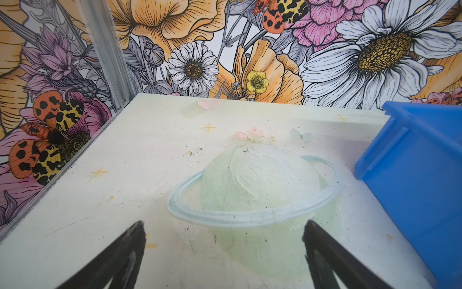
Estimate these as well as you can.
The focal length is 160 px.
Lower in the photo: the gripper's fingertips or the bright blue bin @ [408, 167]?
The gripper's fingertips.
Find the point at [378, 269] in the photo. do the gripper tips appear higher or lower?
Higher.
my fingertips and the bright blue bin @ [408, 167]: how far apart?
Approx. 245 millimeters.
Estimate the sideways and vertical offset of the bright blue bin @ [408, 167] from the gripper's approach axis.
Right by 223 millimeters, down by 28 millimeters.
